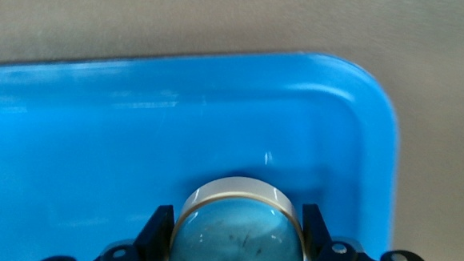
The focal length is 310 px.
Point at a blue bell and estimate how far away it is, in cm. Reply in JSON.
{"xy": [238, 238], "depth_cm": 11.8}
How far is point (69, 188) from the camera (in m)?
0.17
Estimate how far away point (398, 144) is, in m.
0.16
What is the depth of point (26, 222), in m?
0.17
